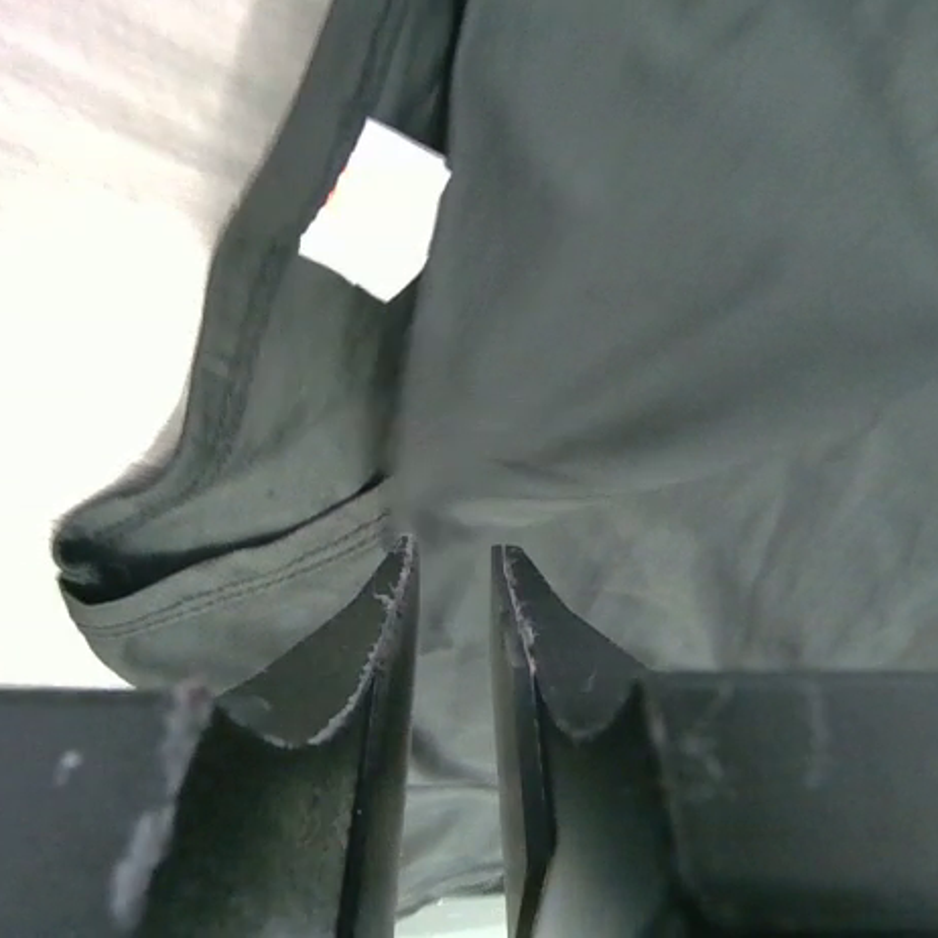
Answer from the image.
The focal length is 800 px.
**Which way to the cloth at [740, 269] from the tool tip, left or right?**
Right.

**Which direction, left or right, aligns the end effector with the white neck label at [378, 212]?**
Left.

